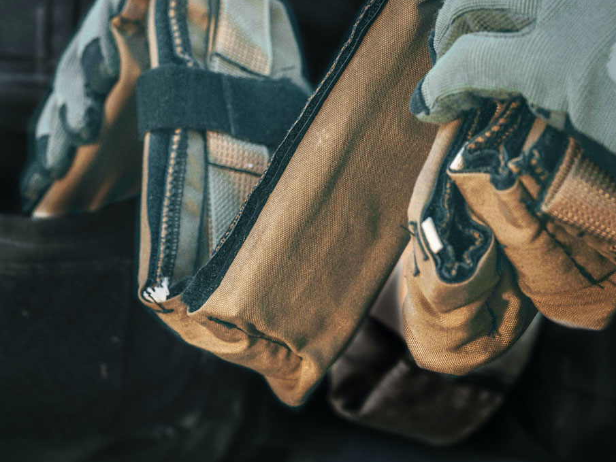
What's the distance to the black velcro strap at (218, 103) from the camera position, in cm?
48.5
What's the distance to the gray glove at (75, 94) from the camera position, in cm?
55.1
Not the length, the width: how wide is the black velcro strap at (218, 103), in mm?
25
